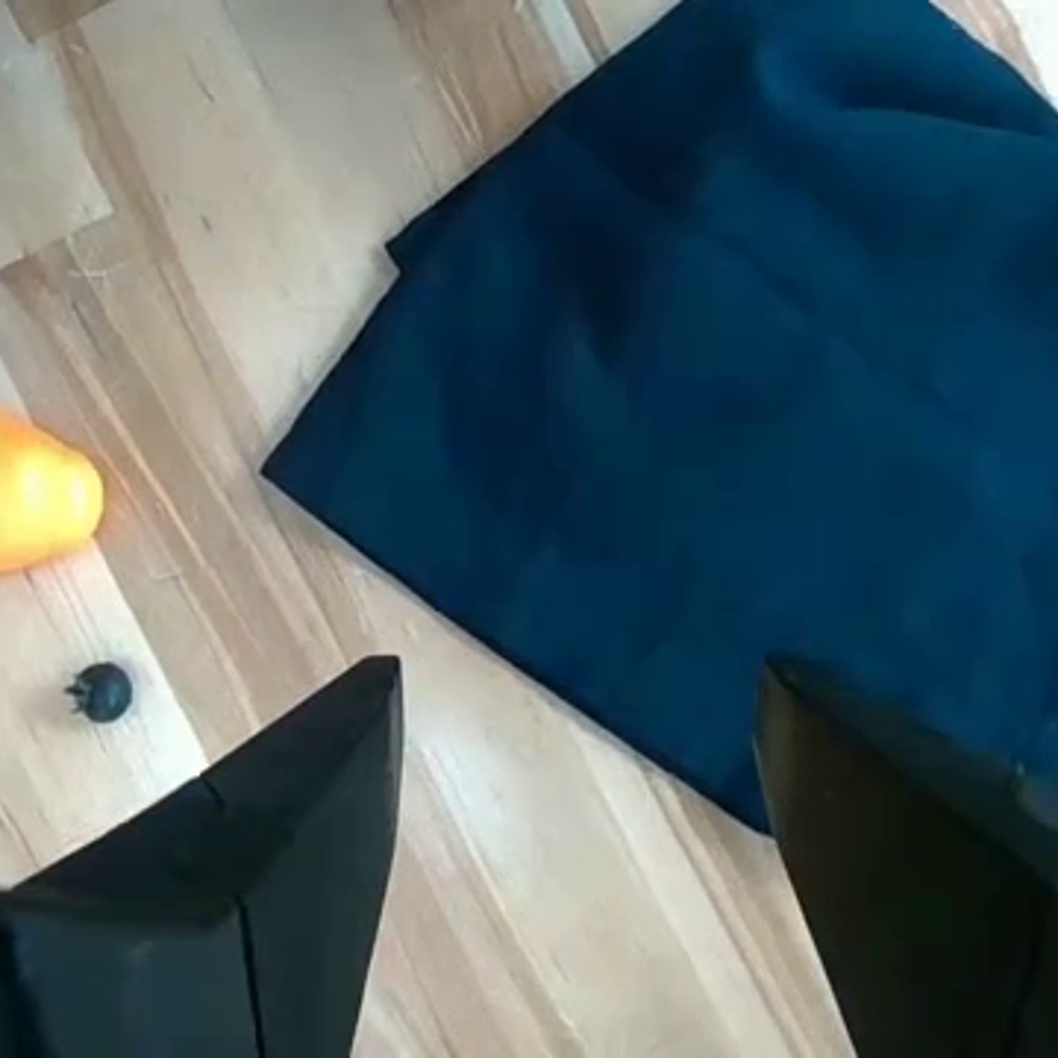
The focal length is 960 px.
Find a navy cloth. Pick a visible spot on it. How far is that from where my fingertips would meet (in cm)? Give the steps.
Where the fingertips would meet: pixel (594, 695), depth ≈ 10.9 cm
Navy cloth: pixel (844, 377), depth ≈ 24.5 cm
Ahead = object depth − fingertip depth = 24.5 − 10.9 = 13.6 cm
Right of the fingertips ≈ 7.8 cm
Down from the fingertips ≈ -5.8 cm
Total distance = √(ahead² + right² + down²) = √(13.6² + 7.8² + (-5.8)²) = 16.7 cm
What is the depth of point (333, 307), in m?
0.252
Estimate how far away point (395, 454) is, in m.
0.249
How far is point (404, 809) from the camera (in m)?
0.254
